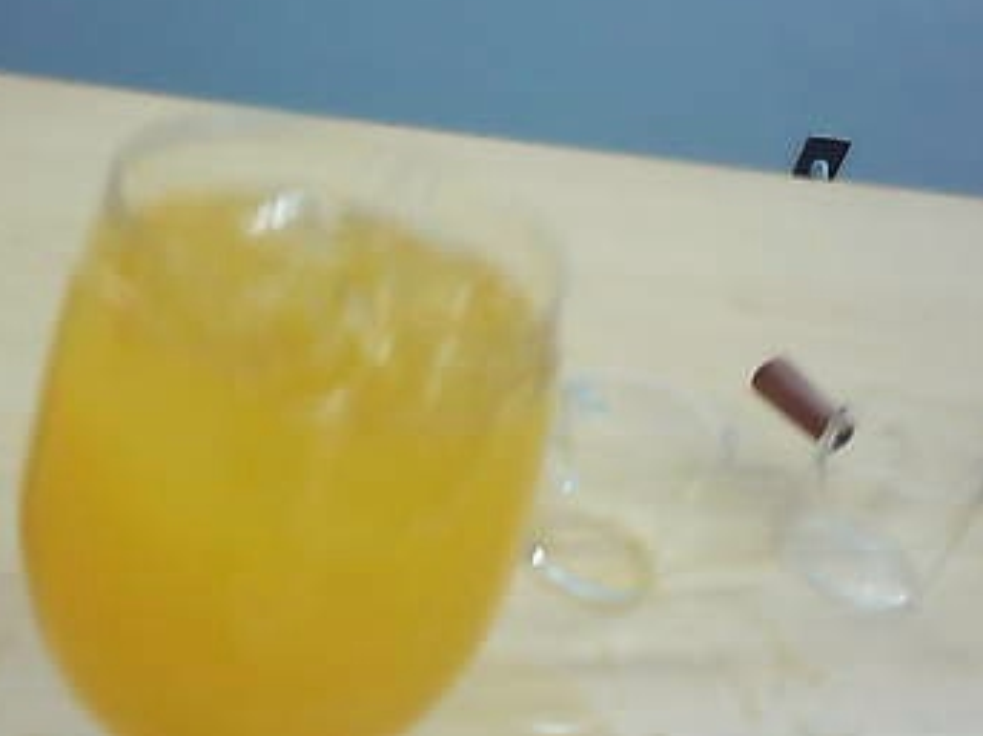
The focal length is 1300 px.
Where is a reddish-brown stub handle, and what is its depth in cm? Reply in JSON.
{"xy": [780, 376], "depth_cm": 53.0}
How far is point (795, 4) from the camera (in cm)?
209.8
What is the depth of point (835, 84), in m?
2.221
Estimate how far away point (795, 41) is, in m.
2.144
